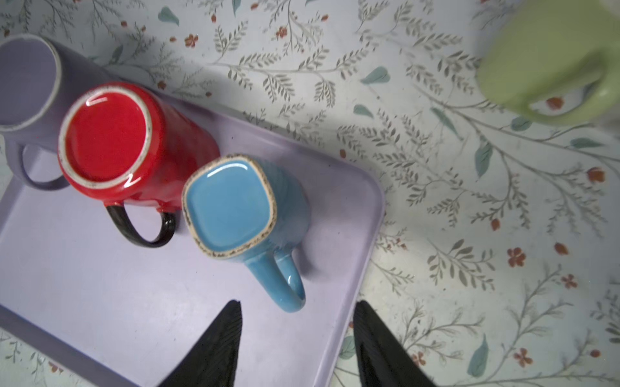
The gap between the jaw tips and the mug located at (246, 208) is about 54mm.
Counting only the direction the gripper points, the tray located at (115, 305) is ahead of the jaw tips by 87mm.
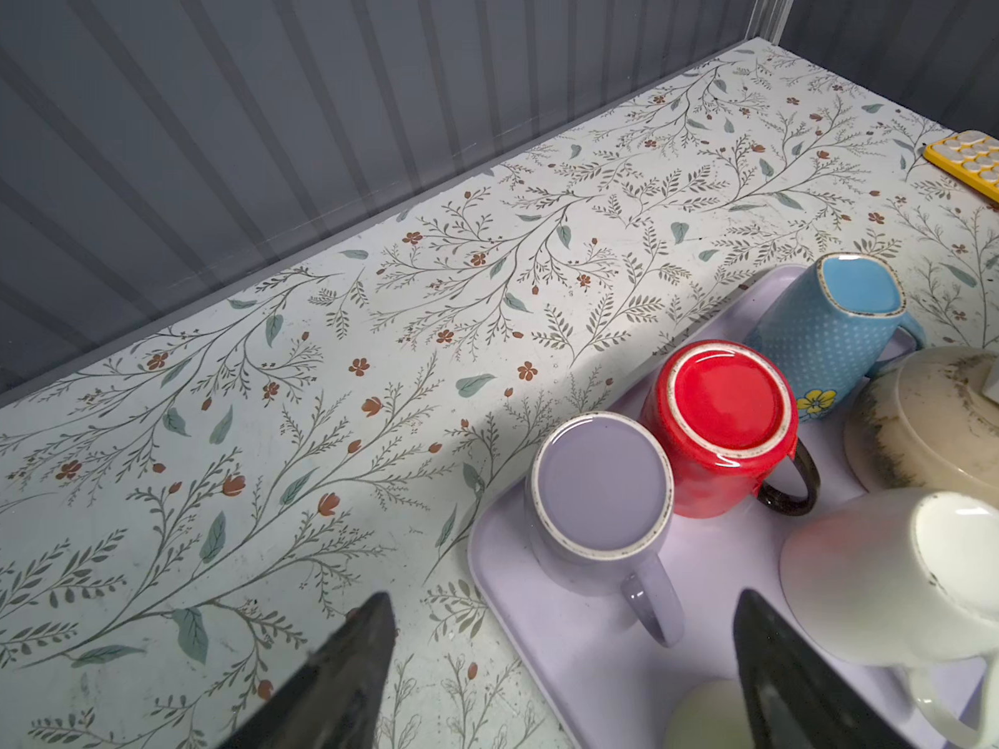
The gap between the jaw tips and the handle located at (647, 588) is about 133mm.
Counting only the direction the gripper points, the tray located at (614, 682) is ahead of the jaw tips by 83mm.
